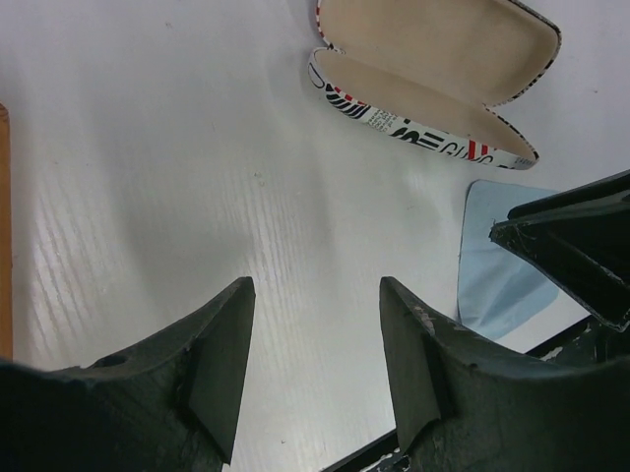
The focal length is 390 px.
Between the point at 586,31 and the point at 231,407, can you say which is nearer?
the point at 231,407

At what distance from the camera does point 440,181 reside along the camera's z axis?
0.868ft

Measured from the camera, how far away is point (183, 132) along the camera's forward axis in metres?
0.19

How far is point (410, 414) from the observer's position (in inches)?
3.81

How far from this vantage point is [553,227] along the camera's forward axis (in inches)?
7.75

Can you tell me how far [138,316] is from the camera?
0.610 ft

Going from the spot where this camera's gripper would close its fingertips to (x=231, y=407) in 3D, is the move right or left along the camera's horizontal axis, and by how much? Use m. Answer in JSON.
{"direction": "left", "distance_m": 0.023}

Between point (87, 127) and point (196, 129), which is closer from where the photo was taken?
point (87, 127)

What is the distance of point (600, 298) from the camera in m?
0.19

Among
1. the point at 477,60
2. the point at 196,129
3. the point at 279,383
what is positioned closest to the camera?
the point at 196,129

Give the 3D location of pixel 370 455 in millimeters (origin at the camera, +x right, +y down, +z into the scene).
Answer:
(34, 151, 260)

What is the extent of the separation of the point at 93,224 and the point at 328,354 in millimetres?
148

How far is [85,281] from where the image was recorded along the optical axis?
0.17 metres

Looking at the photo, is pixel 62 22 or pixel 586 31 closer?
pixel 62 22

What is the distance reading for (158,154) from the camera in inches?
7.21

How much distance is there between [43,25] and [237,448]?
22.8cm

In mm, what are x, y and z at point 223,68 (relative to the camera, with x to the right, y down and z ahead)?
(-49, -84, 193)

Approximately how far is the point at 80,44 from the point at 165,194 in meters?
0.07

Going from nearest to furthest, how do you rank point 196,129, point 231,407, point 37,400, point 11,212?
point 37,400, point 231,407, point 11,212, point 196,129

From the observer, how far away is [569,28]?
0.31 metres

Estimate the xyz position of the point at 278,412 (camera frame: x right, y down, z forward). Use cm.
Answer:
(-2.5, 10.5, 22.6)

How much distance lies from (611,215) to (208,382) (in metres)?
0.18

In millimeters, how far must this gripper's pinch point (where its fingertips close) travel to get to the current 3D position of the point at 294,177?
85

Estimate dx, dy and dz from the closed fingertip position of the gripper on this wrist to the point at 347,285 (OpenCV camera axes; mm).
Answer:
(19, 12, 90)

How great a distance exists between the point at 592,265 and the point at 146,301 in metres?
0.22

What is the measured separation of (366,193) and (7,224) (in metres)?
0.18

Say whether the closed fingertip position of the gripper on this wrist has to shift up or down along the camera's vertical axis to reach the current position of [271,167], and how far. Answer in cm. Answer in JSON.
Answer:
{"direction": "up", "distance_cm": 5.6}
